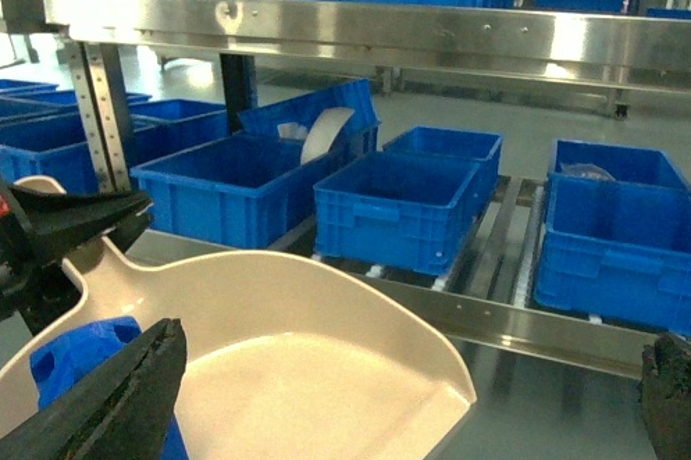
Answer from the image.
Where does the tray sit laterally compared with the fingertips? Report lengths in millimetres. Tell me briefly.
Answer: Approximately 33 mm left.
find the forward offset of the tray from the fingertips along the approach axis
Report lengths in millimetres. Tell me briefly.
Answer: About 141 mm, forward only.
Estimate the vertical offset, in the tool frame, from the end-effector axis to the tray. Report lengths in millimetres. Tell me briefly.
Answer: Target offset 169 mm down.
